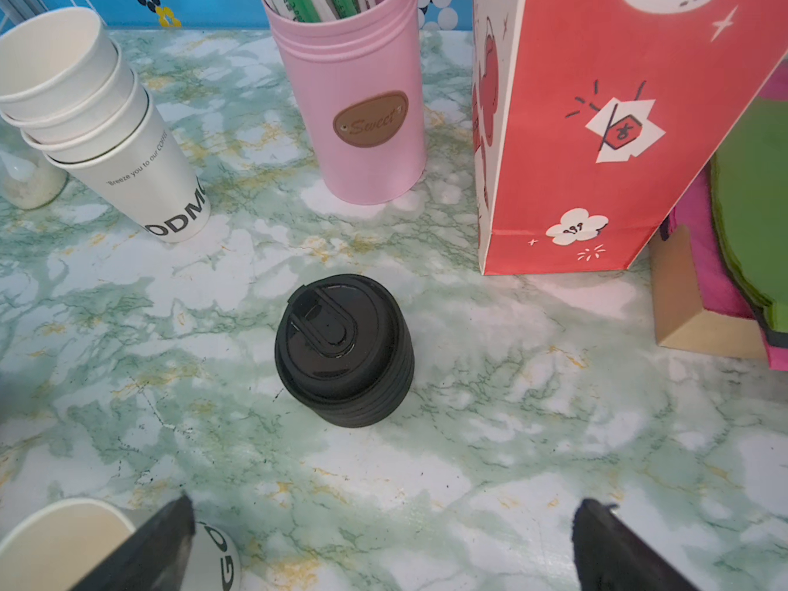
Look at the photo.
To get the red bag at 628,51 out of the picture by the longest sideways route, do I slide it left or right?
Left
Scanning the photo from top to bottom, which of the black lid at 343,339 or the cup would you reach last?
The black lid
